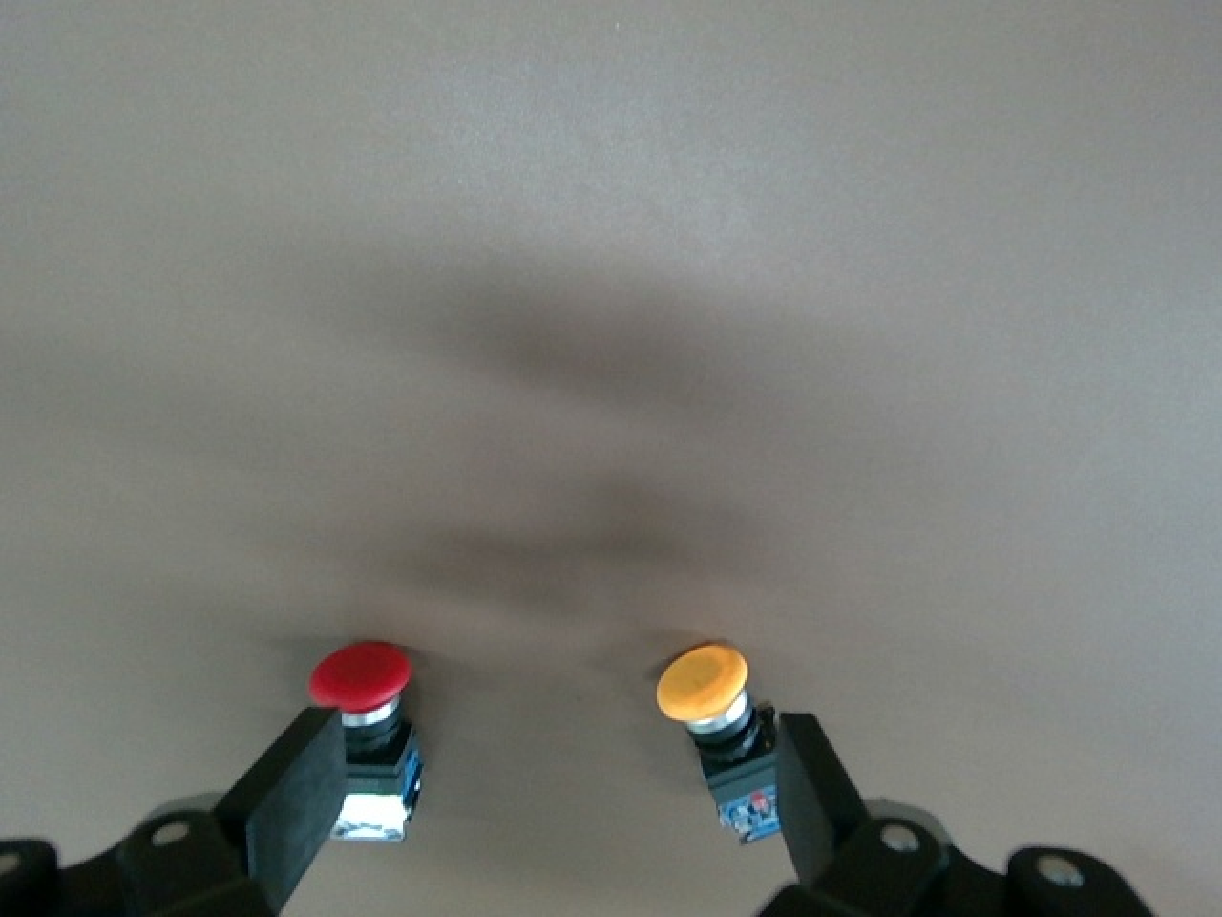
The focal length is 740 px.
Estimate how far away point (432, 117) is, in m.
0.251
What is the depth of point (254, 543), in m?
0.296
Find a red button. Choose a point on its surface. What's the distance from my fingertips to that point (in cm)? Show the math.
Where the fingertips would meet: at (567, 730), depth ≈ 16.4 cm
Red button: at (363, 677), depth ≈ 29.2 cm
Forward = object depth - fingertip depth = 29.2 - 16.4 = 12.8 cm
Right of the fingertips ≈ -8.9 cm
Down from the fingertips ≈ 2.6 cm
Total distance = √(forward² + right² + down²) = √(12.8² + (-8.9)² + 2.6²) = 15.8 cm
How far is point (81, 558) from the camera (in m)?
0.297
